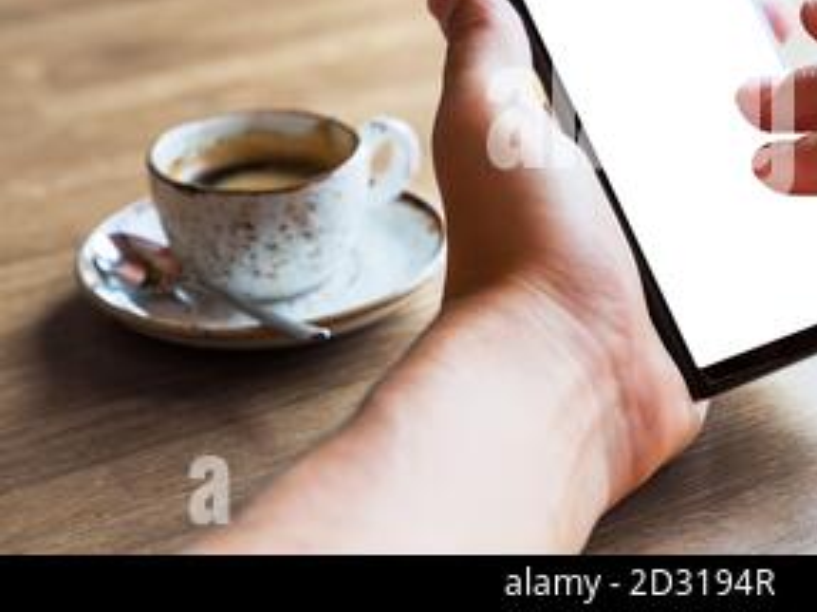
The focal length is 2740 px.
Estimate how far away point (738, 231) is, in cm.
87.0
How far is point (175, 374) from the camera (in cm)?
88.7
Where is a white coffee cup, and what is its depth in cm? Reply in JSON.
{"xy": [274, 194], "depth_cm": 89.3}
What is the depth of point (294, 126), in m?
0.950
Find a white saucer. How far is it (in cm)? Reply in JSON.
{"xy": [328, 306], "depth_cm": 90.9}
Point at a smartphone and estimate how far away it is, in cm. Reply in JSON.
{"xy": [670, 103], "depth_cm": 87.3}
